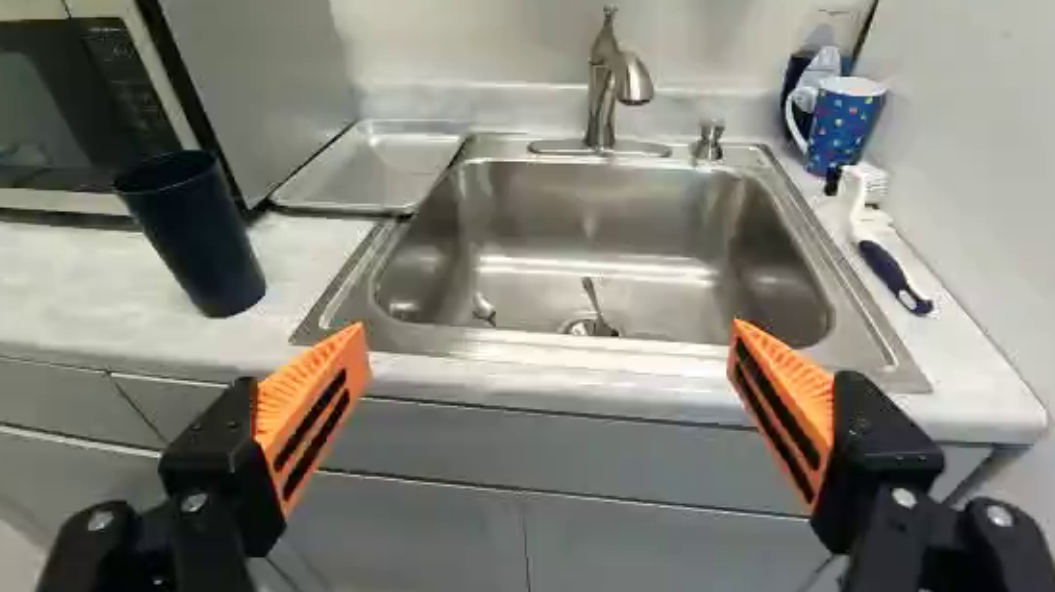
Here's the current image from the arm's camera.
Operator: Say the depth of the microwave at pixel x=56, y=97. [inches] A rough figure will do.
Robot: Approximately 19 inches
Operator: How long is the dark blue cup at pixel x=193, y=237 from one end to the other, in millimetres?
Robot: Approximately 171 millimetres
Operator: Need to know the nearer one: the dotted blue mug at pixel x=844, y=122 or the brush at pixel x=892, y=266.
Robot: The brush
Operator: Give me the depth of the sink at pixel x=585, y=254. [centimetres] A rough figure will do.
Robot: Approximately 82 centimetres
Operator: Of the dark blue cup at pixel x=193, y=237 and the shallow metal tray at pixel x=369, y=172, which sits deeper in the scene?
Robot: The shallow metal tray
